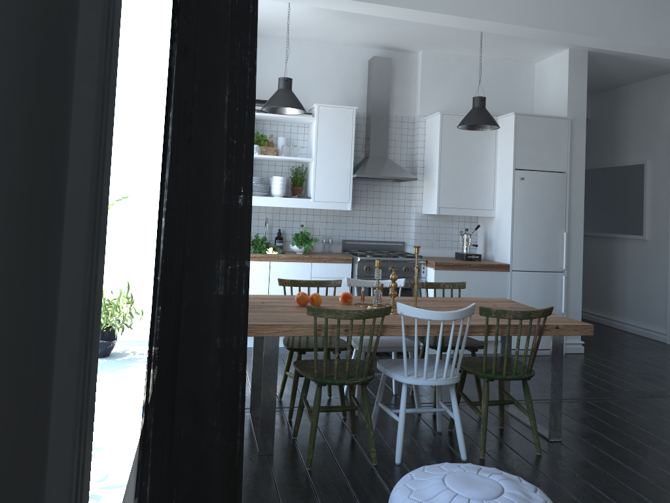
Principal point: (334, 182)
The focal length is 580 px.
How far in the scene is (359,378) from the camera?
9.93 feet

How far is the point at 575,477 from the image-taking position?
298cm

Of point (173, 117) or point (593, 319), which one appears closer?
point (173, 117)

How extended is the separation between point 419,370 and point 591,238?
219 inches

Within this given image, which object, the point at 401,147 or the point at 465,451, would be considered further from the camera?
the point at 401,147

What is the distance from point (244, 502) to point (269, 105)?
9.80 ft

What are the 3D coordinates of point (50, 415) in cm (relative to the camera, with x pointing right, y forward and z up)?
(-30, 61, -25)

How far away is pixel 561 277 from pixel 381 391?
10.1ft

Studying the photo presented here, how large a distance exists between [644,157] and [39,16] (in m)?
7.66

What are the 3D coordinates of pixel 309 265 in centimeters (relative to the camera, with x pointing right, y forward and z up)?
(-24, 551, -79)

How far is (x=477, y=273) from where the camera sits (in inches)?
218

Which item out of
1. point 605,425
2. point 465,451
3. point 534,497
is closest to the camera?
point 534,497

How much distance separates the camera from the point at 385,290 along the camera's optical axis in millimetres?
5521

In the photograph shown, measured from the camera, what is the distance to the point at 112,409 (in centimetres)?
149

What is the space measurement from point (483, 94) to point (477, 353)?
2.77 meters

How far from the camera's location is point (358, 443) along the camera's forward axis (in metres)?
3.27

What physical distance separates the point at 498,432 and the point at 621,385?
179 centimetres

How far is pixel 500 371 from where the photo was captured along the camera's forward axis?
3.29 meters

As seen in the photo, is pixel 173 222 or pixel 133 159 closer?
pixel 173 222

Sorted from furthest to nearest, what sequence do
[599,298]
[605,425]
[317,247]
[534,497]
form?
1. [599,298]
2. [317,247]
3. [605,425]
4. [534,497]

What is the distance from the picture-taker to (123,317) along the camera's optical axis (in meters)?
1.95

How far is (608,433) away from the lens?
3624mm

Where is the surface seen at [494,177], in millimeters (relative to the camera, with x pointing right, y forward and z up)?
(1656, 5965, 58)
